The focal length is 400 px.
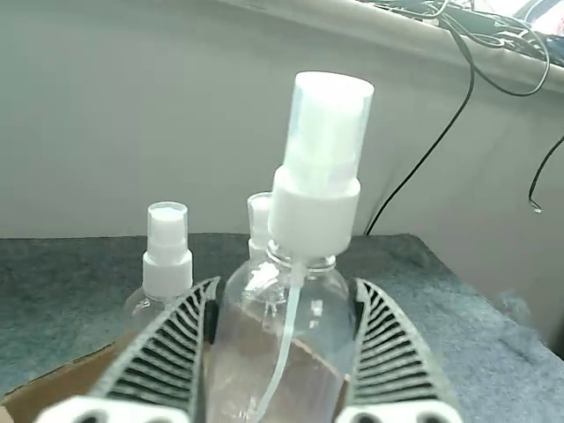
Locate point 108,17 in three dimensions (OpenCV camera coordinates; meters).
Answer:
(-0.150, -0.160, 0.326)

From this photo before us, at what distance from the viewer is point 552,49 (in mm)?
497

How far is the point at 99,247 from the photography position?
391 mm

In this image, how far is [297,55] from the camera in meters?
0.396

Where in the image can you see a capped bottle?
[286,335]

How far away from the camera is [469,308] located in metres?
0.437

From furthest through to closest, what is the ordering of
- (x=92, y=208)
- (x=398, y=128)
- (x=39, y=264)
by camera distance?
1. (x=398, y=128)
2. (x=92, y=208)
3. (x=39, y=264)

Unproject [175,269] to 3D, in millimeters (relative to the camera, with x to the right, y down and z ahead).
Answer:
(-53, 26, 181)

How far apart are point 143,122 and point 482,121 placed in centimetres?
40.8

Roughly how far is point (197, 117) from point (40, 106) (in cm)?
13.3

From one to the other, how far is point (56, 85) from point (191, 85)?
11.2 cm

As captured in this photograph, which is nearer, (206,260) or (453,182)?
(206,260)

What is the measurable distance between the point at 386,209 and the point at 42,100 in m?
0.398

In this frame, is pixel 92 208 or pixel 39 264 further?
pixel 92 208

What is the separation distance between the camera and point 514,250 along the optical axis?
664 mm

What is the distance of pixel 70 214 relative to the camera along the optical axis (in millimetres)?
389

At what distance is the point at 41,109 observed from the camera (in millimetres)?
340

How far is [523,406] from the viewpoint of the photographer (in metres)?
0.320
